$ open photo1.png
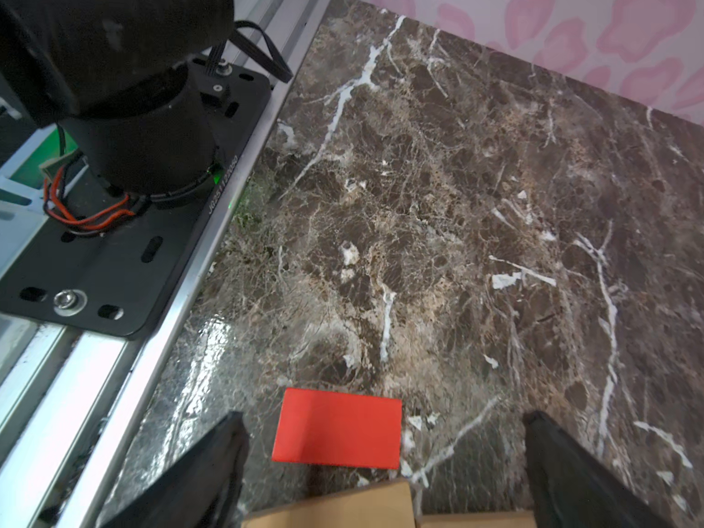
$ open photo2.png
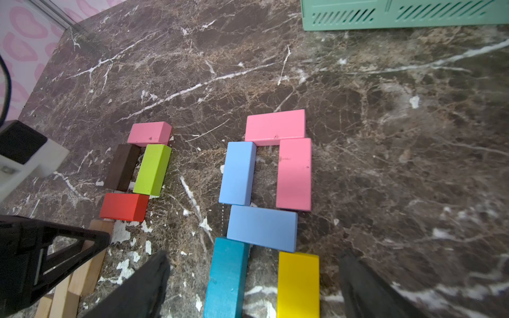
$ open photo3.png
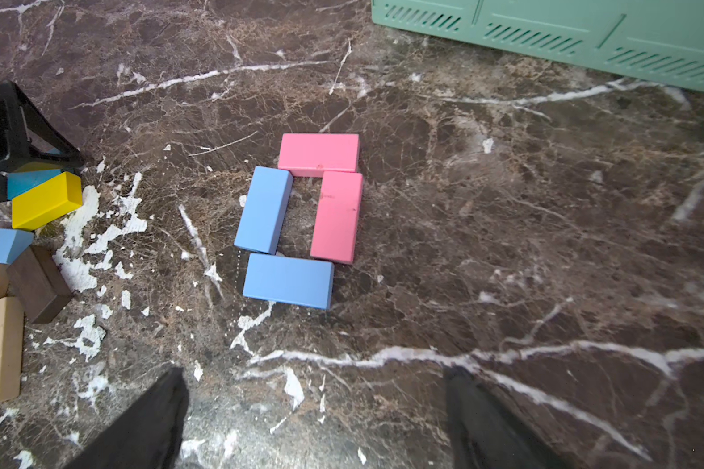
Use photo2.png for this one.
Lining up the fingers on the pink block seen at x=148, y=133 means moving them 14.3 cm left and 0.9 cm up.
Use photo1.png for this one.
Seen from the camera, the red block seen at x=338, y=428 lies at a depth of 15.1 cm.
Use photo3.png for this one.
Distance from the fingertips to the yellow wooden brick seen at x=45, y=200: 30.7 cm.
